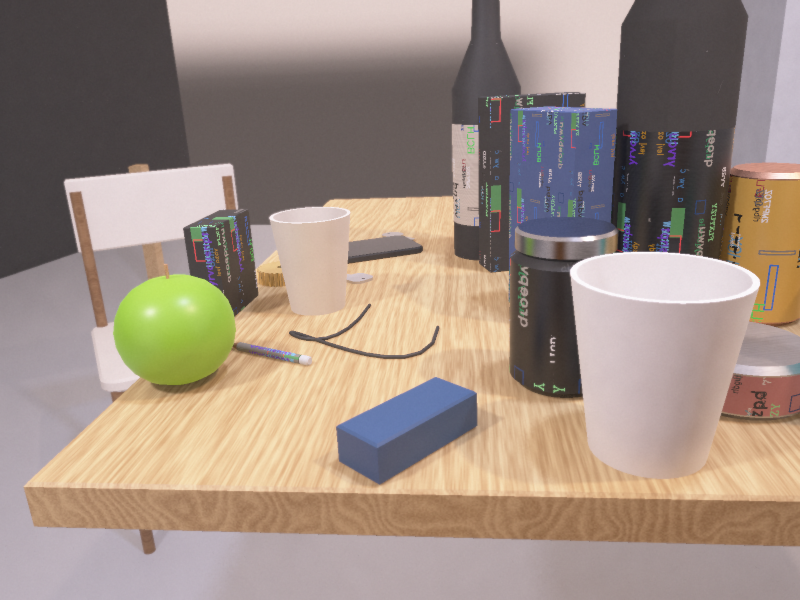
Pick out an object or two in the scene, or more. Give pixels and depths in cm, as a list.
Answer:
- block (406,428): 35.0 cm
- can (766,236): 50.1 cm

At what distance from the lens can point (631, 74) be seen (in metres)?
0.493

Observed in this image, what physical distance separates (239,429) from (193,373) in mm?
67

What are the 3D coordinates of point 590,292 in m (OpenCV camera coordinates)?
(0.093, -0.004, 0.320)

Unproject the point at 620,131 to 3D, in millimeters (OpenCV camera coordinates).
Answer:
(173, -132, 515)

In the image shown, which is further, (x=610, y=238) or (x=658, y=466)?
(x=610, y=238)

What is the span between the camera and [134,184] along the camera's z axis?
1.703m

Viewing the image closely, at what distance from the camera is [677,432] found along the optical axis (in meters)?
0.325

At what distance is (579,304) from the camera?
0.334m

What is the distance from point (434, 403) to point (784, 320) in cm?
32.2

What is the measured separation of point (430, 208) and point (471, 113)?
0.359 metres

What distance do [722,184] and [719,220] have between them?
0.028m

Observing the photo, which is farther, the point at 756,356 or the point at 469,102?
the point at 469,102

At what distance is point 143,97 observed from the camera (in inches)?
200.66

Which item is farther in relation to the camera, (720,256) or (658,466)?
(720,256)

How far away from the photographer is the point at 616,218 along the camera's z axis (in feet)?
1.756

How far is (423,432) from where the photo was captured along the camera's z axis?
360 mm

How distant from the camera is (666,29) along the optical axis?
46.3 centimetres
